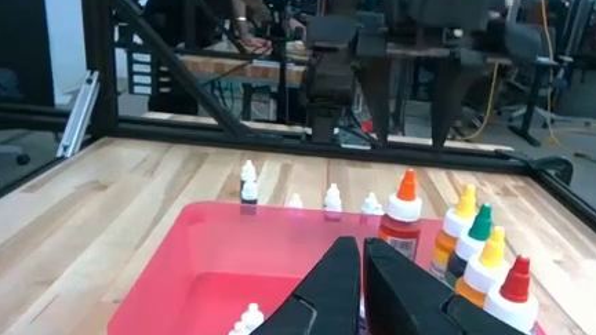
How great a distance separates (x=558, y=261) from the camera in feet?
1.567

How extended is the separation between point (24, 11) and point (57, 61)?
36.0 centimetres

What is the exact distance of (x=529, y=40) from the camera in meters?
0.342

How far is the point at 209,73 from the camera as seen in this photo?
1795 mm

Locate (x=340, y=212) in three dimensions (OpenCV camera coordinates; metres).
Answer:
(0.038, 0.040, 0.395)

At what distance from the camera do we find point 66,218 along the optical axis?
1.629 ft

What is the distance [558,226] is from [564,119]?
4540mm

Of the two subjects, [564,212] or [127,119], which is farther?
[127,119]

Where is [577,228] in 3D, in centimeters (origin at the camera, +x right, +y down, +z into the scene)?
(37.1, 8.0, 56.7)

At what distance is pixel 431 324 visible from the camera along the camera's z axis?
6.3cm

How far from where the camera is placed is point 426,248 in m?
0.404

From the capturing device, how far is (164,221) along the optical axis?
505mm

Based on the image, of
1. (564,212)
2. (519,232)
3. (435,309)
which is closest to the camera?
(435,309)

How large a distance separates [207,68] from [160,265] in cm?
155.6

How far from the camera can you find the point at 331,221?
397 millimetres

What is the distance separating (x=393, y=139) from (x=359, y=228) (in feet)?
1.592

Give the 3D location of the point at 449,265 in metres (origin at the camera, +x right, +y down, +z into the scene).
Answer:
(0.111, 0.072, 0.321)

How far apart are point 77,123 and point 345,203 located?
1.458 ft

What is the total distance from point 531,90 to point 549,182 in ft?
13.446

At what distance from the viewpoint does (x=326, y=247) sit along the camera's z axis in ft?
1.331

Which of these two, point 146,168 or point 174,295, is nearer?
point 174,295

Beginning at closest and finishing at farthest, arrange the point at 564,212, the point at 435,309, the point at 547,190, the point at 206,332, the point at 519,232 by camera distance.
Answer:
the point at 435,309
the point at 206,332
the point at 519,232
the point at 564,212
the point at 547,190

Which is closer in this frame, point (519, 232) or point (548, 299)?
point (548, 299)
